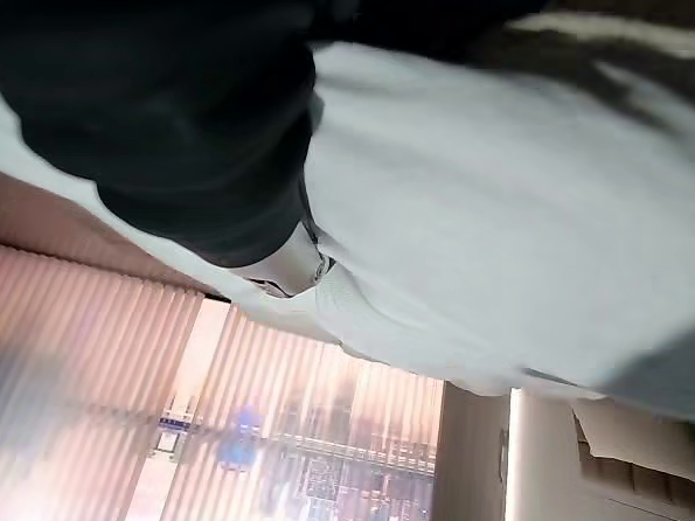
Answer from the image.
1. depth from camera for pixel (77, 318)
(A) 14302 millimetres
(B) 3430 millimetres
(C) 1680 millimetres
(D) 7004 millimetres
C
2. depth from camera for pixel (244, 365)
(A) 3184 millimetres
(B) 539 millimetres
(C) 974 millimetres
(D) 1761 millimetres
D
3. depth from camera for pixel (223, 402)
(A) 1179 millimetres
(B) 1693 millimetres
B
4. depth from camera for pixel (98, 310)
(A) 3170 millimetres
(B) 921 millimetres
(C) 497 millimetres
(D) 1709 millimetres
D
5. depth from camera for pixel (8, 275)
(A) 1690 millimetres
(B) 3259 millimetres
A
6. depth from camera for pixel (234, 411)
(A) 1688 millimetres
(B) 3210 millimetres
A
